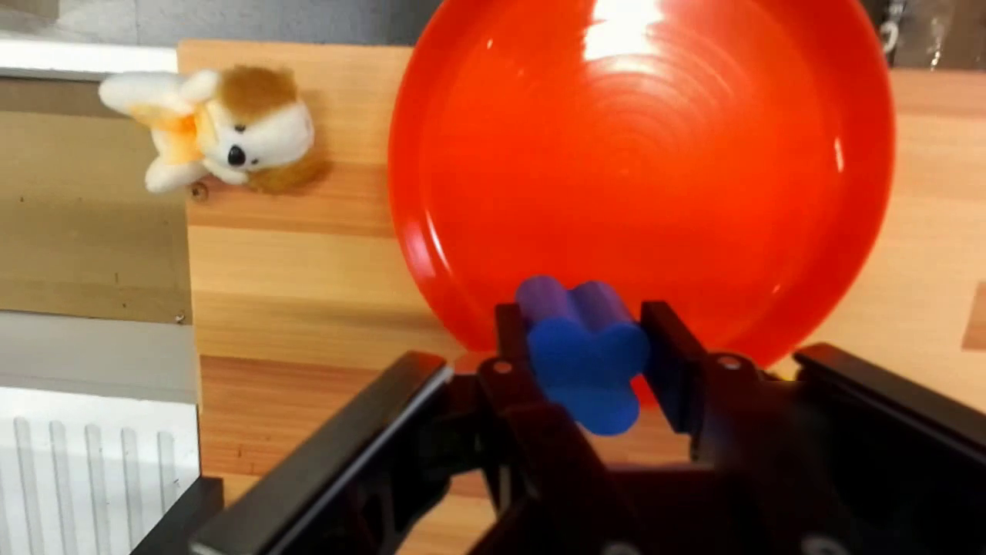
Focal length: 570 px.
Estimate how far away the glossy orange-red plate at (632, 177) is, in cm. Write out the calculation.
Actual size ≈ 18.0 cm
Edge pixels: (388, 184), (890, 184)
Size in pixels = 890 - 388 = 502 px
Depth = focal length × actual size / size in pixels = 570 × 18.0 / 502 = 20.4 cm
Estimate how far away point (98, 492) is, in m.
0.280
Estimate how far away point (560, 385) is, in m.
0.159
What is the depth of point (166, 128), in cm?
20.2
